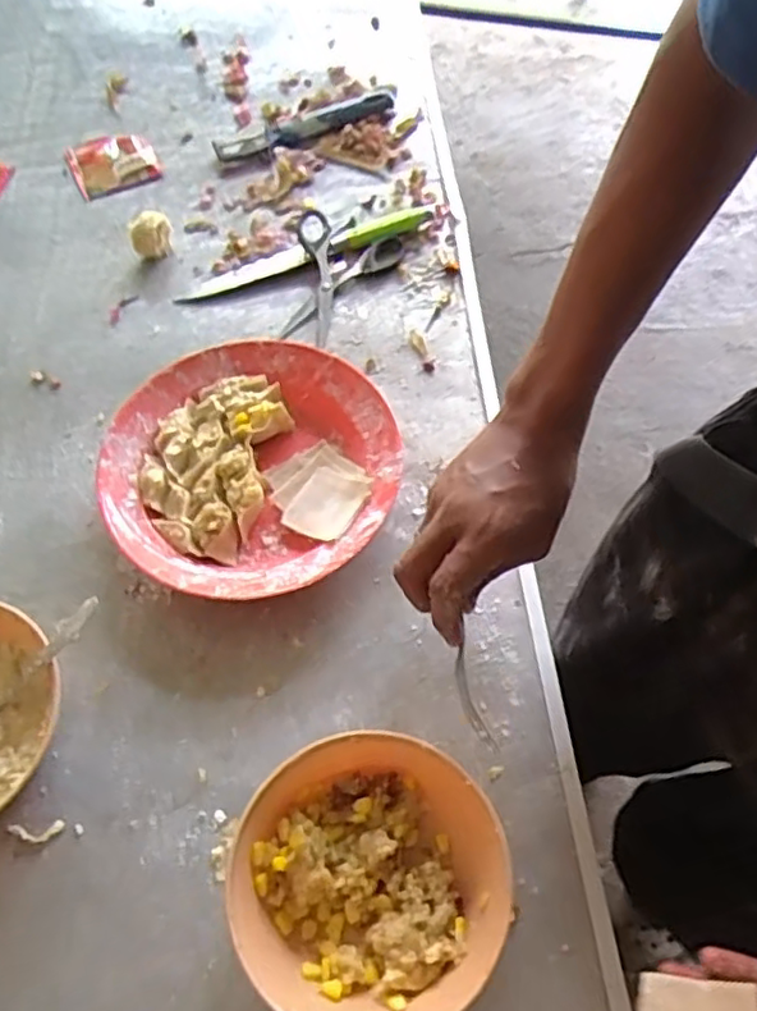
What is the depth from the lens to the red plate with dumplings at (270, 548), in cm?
55.2
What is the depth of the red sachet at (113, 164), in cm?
74.7
